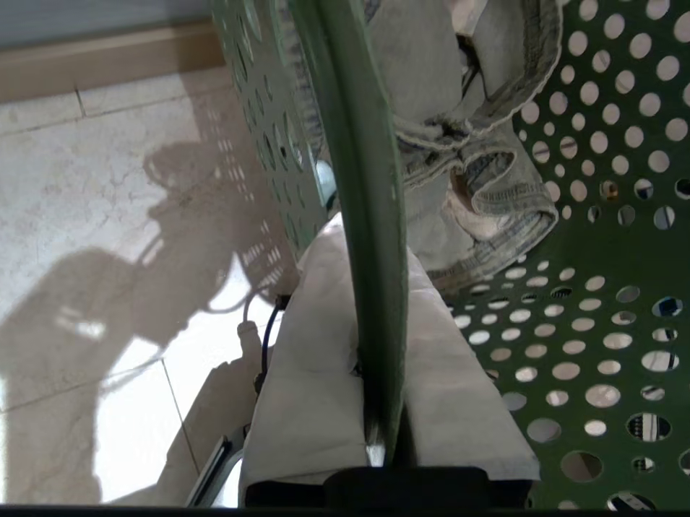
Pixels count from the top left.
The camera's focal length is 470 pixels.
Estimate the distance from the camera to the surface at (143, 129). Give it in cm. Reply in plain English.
It's 67.2 cm away.
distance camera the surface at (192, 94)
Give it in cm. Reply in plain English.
Looks like 69.9 cm.
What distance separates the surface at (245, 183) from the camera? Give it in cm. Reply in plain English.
About 71.0 cm.
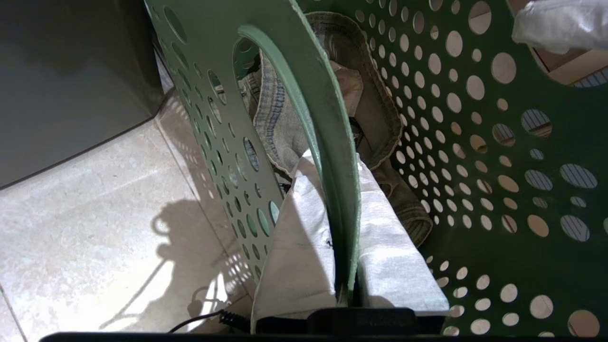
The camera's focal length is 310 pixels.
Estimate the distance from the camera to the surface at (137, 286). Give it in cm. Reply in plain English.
It's 59.1 cm away.
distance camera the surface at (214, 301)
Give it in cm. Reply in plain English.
Looks like 62.9 cm.
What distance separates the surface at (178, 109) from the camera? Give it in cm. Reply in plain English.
About 69.5 cm.
